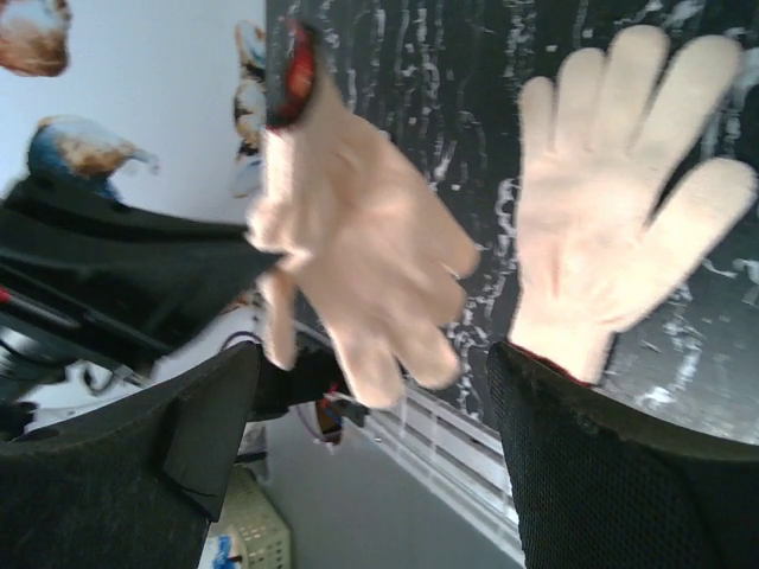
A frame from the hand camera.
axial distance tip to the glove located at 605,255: 118mm
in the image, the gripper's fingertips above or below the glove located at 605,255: below
